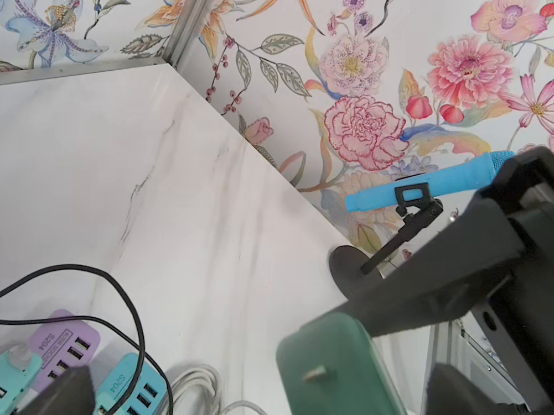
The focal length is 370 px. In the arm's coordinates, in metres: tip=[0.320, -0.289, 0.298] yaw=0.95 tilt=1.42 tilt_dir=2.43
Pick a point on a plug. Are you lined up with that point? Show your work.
Plug: at (345, 411)
Where the gripper would land if lowered straight down: below the picture
Gap right in the picture ≈ 0.015 m
Gap up in the picture ≈ -0.006 m, ignoring height (the point only appears above the landing spot because of the viewpoint)
Picture right, in the arm's axes = (cos(yaw), sin(yaw)) = (cos(0.95), sin(0.95)) = (0.582, 0.813)
Picture up, in the arm's axes = (-sin(yaw), cos(yaw)) = (-0.813, 0.582)
Move = gap right × picture right + gap up × picture up = 0.015 × (0.582, 0.813) + (-0.006) × (-0.813, 0.582) = (0.014, 0.009) m
New position = tip + move = (0.320, -0.289) + (0.014, 0.009) = (0.334, -0.280) m
Distance to move = √(0.014² + 0.009²) = 0.017 m
Lined up (within 0.02 m)? 0.017 < 0.02, so yes
